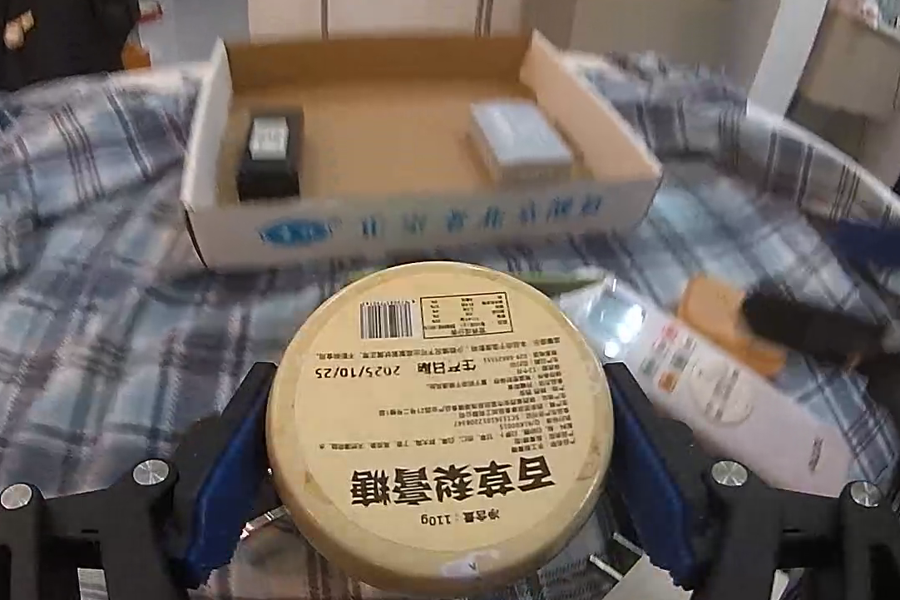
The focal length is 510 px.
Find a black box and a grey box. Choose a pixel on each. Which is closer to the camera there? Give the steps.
Black box: at (270, 156), depth ≈ 26.0 cm
Grey box: at (520, 143), depth ≈ 29.3 cm
Compare the depths: 26.0 < 29.3
Closer: black box
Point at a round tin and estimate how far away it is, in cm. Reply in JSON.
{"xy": [441, 422], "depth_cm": 8.6}
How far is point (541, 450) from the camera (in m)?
0.08
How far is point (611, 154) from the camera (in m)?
0.29
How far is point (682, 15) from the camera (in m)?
1.22
